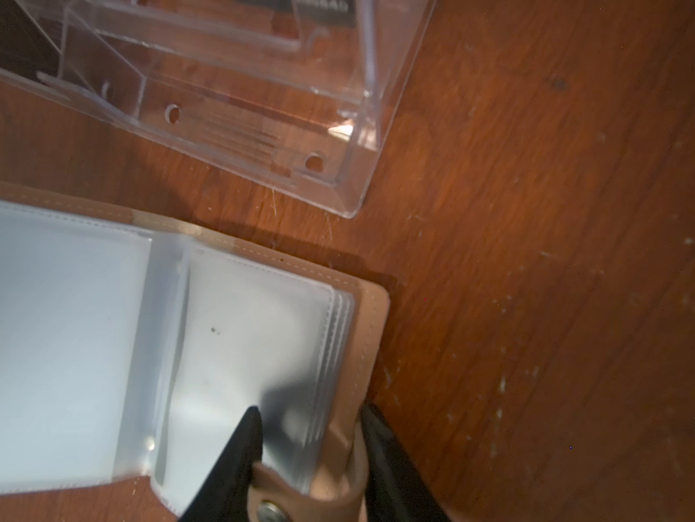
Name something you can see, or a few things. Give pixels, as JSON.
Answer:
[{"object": "strap", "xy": [292, 496]}]

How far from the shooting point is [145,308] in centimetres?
9.4

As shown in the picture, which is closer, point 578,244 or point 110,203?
point 578,244

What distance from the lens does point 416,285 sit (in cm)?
9.6

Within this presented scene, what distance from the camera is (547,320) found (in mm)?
91

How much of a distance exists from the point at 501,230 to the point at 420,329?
0.119ft

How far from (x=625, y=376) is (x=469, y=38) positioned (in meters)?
0.10

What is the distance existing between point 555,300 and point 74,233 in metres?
0.14

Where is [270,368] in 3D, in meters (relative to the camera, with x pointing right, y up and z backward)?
(-0.025, -0.032, -0.093)

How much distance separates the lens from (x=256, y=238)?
0.10m

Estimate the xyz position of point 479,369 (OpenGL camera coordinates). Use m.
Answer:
(0.039, -0.030, -0.095)

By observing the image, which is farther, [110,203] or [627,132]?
[110,203]

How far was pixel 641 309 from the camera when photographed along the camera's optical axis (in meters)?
0.09

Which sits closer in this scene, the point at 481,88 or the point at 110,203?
the point at 481,88

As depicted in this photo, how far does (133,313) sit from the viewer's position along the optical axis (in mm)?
92

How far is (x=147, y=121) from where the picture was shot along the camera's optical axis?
0.355 feet

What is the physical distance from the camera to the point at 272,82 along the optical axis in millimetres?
99

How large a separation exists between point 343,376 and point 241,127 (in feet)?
0.29
